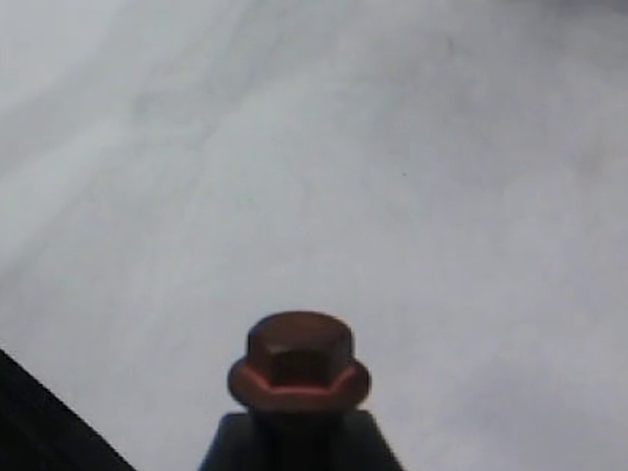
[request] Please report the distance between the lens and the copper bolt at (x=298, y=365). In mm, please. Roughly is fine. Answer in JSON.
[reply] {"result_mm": 97}
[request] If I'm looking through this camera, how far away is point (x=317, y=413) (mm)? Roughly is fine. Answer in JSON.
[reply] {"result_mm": 97}
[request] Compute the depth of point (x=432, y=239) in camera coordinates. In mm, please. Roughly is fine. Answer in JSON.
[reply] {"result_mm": 371}
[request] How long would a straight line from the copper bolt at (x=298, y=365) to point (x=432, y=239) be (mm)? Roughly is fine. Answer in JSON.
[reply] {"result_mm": 280}
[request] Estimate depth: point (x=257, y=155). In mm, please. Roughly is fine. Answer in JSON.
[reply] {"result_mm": 415}
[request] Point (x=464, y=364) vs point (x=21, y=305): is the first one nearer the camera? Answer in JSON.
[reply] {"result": true}
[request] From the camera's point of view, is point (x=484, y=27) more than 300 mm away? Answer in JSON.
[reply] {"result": true}
